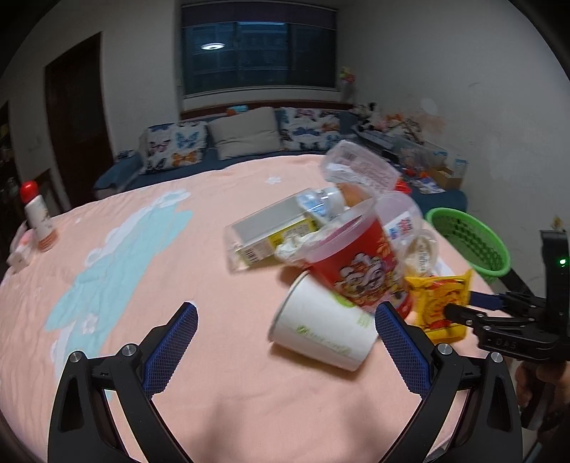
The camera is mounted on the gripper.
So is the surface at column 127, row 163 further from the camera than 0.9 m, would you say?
yes
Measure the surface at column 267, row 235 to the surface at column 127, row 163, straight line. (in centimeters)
Estimated: 172.3 cm.
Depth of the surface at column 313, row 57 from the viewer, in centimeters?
Estimated at 217.6 cm.
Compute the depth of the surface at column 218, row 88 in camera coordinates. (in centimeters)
Around 217.3 cm.
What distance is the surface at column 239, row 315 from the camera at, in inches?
That's 9.1 in.
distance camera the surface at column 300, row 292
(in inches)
Depth: 6.9 in.
